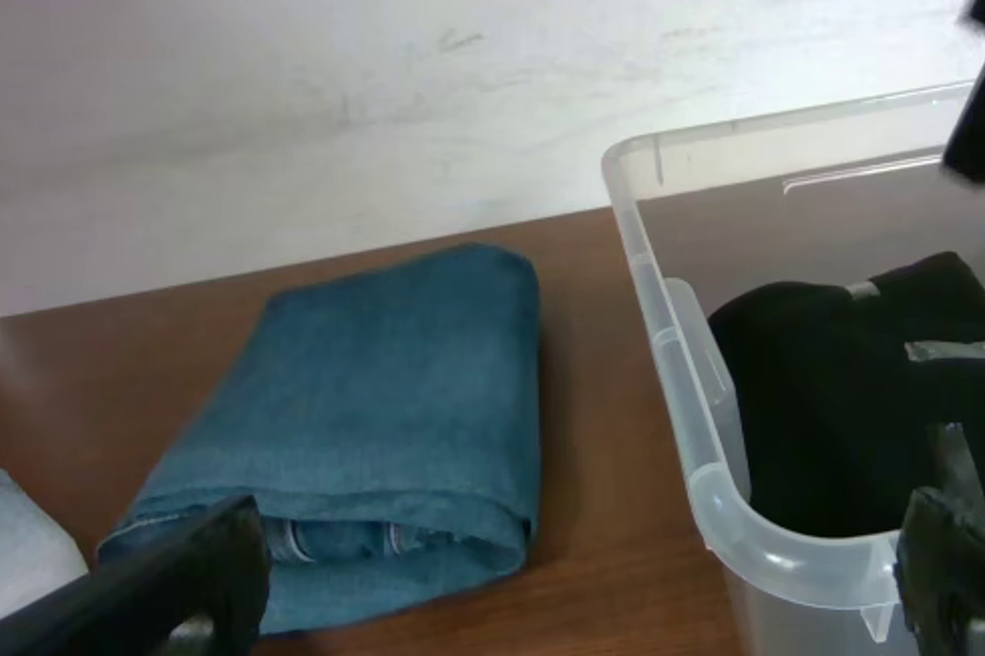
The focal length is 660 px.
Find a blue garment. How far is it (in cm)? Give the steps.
Pixel: (366, 425)
Edge pixels: (131, 505), (538, 400)
Size in the image = √((538 - 131)² + (505 - 400)²) = 420 px
Actual size ≈ 19.4 cm
Distance from the camera = focal length · actual size / size in the image = 660 · 19.4 / 420 = 30.5 cm
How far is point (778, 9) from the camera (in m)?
0.556
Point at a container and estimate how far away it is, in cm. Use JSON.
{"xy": [809, 194], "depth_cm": 36.9}
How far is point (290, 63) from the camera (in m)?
0.549
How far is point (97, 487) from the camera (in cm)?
38.9
